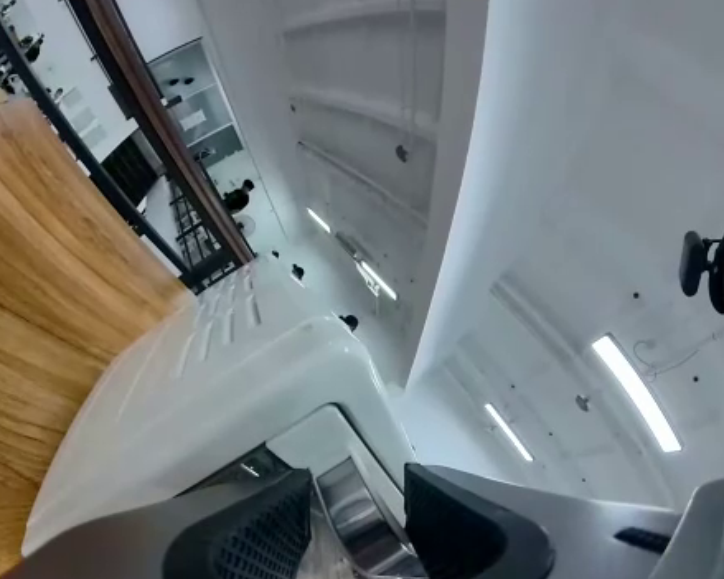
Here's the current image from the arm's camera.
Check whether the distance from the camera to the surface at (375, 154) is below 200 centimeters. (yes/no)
no

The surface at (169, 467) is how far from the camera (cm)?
7.1 centimeters

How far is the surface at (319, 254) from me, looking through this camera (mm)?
6413 millimeters

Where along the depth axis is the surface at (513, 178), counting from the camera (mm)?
1674 millimeters

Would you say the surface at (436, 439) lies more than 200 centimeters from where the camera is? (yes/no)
yes

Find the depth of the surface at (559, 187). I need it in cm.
201.9 centimeters

